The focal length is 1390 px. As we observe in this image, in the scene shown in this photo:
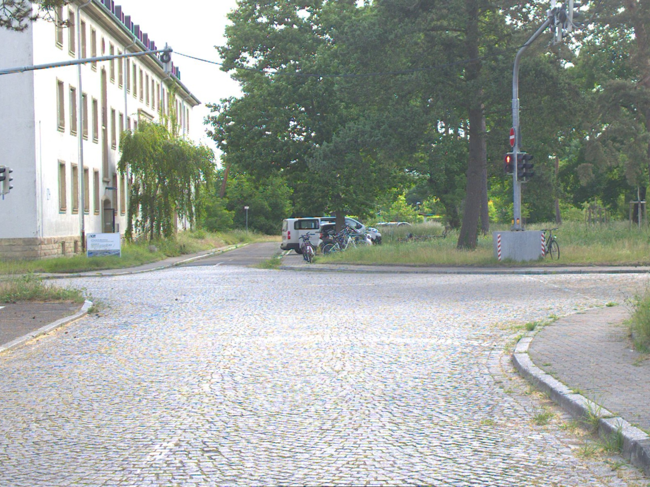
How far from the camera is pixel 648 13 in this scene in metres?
40.1

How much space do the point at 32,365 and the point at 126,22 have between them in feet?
189

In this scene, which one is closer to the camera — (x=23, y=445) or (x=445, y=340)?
(x=23, y=445)

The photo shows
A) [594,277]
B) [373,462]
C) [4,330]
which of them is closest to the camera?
[373,462]

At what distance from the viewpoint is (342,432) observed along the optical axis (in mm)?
10080

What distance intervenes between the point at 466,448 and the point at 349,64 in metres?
51.5

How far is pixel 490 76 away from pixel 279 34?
16.2 meters

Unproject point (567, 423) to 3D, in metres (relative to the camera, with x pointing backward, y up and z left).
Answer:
(-10.77, -1.39, -1.88)

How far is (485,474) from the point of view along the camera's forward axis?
844 centimetres

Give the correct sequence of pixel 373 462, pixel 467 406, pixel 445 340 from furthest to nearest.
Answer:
pixel 445 340
pixel 467 406
pixel 373 462

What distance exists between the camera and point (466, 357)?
15742 millimetres

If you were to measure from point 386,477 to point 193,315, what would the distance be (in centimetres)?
1451

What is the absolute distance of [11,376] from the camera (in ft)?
47.5

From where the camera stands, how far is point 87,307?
2481 centimetres

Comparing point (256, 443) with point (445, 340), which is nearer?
point (256, 443)

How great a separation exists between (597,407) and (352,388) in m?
3.23

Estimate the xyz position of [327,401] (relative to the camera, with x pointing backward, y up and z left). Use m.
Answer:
(-11.74, -1.33, -0.02)

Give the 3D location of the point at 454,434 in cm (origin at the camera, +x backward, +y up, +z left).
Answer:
(-1001, -137, -93)

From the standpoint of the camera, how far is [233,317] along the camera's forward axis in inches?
851

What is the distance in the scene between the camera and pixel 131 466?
8.72 metres

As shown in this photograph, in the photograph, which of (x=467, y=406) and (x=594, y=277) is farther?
(x=594, y=277)

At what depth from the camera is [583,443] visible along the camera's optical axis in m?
9.77

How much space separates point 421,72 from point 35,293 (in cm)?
2369
